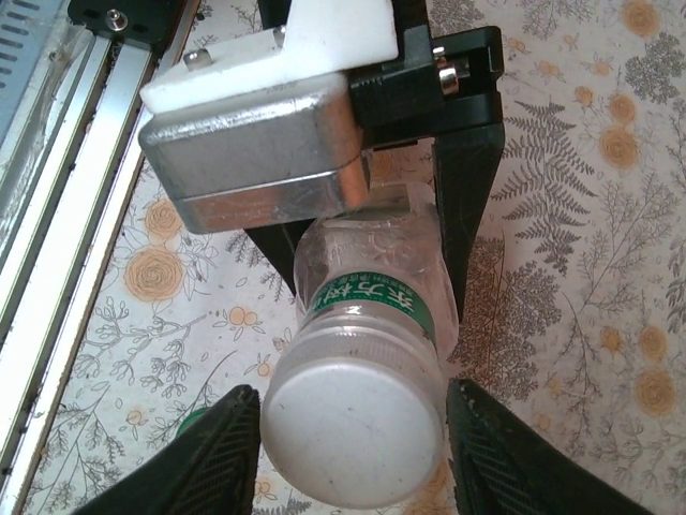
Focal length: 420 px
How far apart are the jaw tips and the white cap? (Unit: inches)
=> 0.6 in
